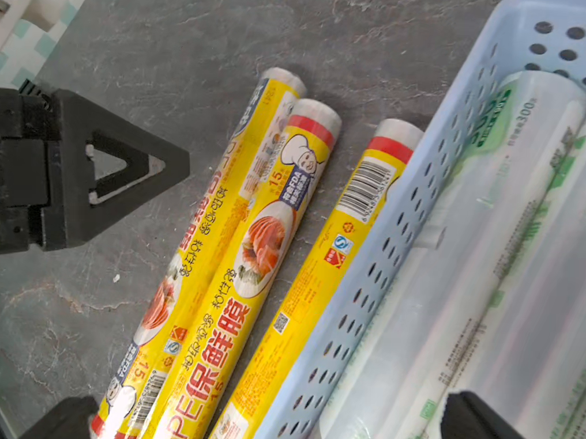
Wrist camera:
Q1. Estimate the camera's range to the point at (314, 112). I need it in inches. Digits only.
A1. 11.6

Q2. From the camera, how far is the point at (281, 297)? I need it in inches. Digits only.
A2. 11.7

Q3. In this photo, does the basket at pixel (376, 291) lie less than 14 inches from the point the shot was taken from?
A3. Yes

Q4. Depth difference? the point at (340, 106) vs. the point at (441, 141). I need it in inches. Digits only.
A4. 4.6

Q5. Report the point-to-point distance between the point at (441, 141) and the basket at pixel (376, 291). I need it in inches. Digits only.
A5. 3.4

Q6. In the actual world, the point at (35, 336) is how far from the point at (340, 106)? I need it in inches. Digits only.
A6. 14.2

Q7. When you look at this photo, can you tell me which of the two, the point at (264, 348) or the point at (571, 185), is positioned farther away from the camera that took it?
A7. point at (264, 348)

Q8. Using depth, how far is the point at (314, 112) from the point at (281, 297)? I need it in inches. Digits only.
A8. 5.3

